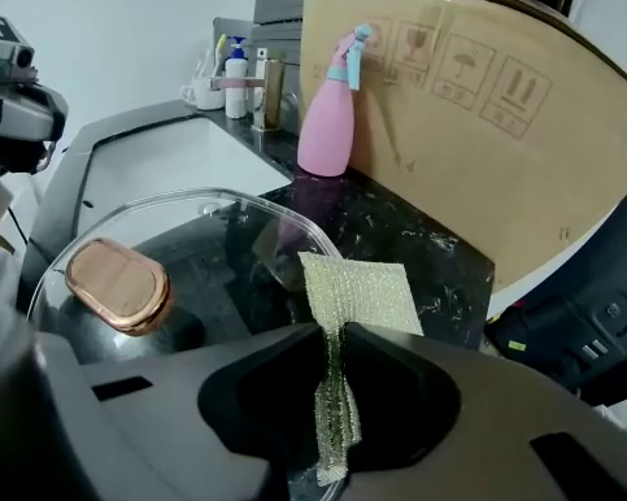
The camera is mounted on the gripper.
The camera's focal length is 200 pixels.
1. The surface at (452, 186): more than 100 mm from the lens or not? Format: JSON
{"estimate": true}
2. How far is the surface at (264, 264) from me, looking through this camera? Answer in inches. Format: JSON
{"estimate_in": 7.0}
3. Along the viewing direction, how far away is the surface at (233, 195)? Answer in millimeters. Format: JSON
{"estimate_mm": 220}
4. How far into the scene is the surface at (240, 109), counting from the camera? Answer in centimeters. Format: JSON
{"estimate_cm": 41.6}
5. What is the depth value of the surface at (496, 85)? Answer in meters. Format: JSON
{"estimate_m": 0.098}
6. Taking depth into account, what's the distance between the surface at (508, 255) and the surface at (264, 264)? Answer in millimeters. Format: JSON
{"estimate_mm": 307}
